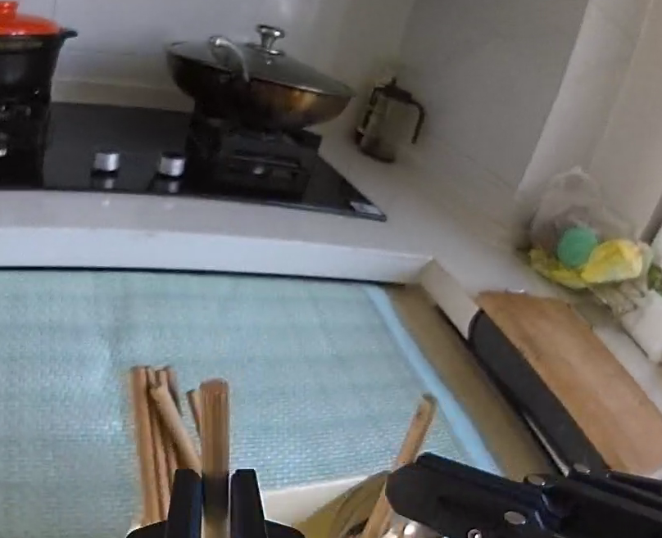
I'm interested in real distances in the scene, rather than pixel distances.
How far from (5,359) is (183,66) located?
509 mm

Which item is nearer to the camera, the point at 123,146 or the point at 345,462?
the point at 345,462

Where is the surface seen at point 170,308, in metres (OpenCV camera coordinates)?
(-0.167, 0.040, 0.509)

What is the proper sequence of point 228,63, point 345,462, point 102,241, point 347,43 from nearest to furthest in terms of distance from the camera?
point 345,462 → point 102,241 → point 228,63 → point 347,43

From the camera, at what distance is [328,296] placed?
643 millimetres

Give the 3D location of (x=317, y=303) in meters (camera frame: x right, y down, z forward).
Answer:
(-0.017, 0.042, 0.622)

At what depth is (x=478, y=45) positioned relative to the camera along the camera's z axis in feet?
3.107

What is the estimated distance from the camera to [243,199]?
67.7 cm

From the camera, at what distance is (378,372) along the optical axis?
1.818 ft

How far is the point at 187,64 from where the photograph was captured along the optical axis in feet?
2.268

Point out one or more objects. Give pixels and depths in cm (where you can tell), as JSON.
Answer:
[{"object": "stove", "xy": [125, 151]}, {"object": "glass lid", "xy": [264, 70]}, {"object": "chopstick", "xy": [213, 421]}, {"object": "cutting board", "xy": [588, 372], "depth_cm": 58.0}]

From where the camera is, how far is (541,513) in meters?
0.140

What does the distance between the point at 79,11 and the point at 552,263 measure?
99.0cm

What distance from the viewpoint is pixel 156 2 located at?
880 millimetres

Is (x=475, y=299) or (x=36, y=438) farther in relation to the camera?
(x=475, y=299)

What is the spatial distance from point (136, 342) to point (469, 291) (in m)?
0.442

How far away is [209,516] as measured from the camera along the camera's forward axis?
4.28 inches

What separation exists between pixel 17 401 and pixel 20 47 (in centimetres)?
49.2
